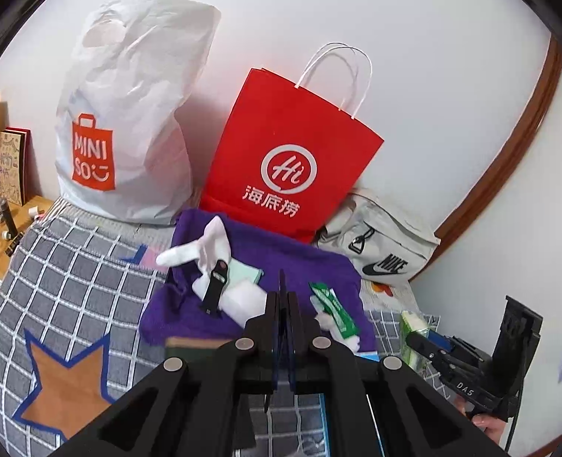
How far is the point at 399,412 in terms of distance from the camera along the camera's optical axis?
1.47 inches

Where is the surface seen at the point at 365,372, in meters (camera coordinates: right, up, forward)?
(0.028, -0.048, 0.062)

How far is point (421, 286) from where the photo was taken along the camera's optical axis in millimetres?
691

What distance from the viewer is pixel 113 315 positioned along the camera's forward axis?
0.692 feet

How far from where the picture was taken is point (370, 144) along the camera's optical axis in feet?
1.052

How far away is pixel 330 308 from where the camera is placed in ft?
1.191

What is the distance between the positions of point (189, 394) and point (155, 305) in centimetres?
20.4

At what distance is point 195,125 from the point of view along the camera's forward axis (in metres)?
0.379

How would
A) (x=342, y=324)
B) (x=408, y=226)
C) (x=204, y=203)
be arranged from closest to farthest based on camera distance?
(x=342, y=324), (x=204, y=203), (x=408, y=226)

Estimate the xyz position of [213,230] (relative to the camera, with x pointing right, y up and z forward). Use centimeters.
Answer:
(-9.7, -0.2, 32.1)

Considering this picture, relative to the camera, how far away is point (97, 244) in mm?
255

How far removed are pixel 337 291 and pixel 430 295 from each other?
47.5 cm

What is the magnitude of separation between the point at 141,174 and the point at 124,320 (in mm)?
180

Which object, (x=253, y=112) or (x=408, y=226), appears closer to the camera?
(x=253, y=112)

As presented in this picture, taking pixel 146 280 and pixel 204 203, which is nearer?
pixel 146 280

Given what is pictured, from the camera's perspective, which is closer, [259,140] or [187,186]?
[259,140]

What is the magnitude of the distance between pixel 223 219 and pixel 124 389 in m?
0.295

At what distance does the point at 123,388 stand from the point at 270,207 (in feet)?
1.134

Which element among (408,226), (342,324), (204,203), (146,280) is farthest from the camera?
(408,226)

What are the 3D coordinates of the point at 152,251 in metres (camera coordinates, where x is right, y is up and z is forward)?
(-0.193, -0.033, 0.305)

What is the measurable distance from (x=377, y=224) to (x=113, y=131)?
0.467m

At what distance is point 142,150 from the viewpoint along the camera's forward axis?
0.694 ft

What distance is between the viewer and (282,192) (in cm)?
37.0
